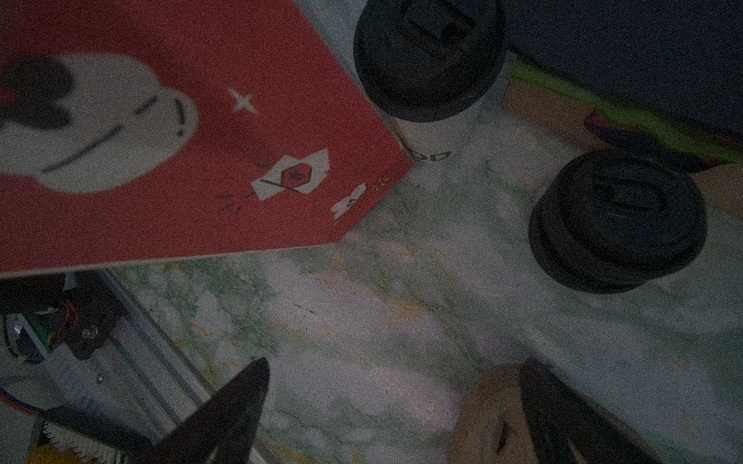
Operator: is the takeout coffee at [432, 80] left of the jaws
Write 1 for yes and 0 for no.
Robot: 0
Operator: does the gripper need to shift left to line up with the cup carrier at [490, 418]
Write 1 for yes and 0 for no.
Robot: 0
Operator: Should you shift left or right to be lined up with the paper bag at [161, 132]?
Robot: left
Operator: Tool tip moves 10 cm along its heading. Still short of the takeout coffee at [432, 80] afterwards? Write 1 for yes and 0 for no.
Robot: 0
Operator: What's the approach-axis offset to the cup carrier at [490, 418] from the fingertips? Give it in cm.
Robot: 2.2 cm
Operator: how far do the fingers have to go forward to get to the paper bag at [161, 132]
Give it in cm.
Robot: 1.6 cm
